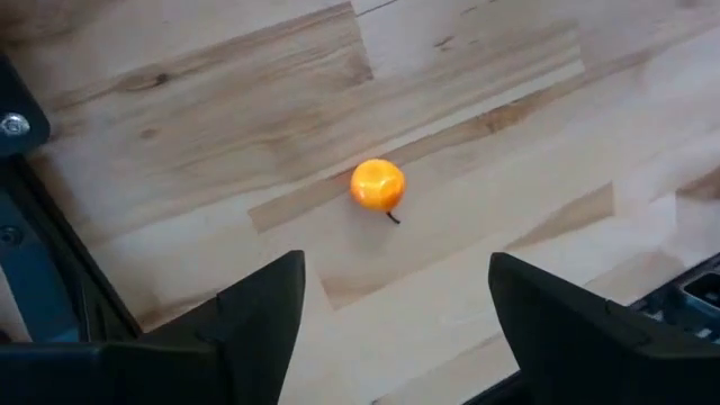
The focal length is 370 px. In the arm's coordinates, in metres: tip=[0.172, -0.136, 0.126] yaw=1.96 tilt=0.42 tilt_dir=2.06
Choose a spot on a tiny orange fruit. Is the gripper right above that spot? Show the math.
Tiny orange fruit: pixel (377, 186)
Spot straight below the gripper: (295, 180)
Error right in the image ≈ 0.040 m
Error up in the image ≈ -0.001 m
Image right, in the arm's axes = (cos(yaw), sin(yaw)) = (cos(1.96), sin(1.96)) = (-0.379, 0.925)
Image up, in the arm's axes = (-sin(yaw), cos(yaw)) = (-0.925, -0.379)
Move = error right × image right + error up × image up = 0.040 × (-0.379, 0.925) + (-0.001) × (-0.925, -0.379) = (-0.014, 0.037) m
New position = tip + move = (0.172, -0.136) + (-0.014, 0.037) = (0.158, -0.099) m
Distance to move = √((-0.014)² + 0.037²) = 0.040 m
Lined up (within 0.02 m)? 0.040 ≥ 0.02, so no
